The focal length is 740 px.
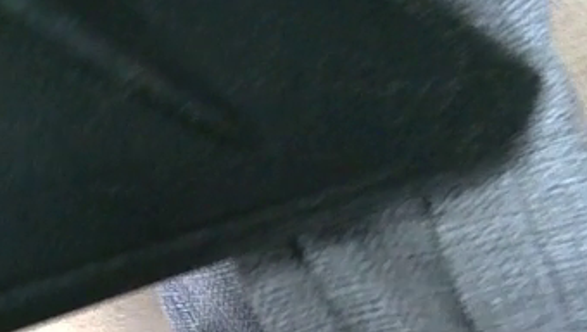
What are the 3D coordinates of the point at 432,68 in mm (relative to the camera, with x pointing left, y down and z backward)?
(-15, -10, -85)

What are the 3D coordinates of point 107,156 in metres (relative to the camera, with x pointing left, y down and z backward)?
(0.018, -0.001, -0.070)

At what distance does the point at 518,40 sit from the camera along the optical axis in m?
0.092

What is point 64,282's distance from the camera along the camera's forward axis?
0.066 m

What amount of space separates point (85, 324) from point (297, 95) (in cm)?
11.1

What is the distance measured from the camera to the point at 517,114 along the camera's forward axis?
0.294 feet

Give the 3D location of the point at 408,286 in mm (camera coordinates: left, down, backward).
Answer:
(-18, 19, -114)

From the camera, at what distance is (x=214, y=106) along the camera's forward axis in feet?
0.243

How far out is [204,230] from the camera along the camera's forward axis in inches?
2.87

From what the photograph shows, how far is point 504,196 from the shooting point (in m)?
0.113

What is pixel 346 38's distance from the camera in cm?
8.1

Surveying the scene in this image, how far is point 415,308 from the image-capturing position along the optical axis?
0.374ft

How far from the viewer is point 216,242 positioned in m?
0.074
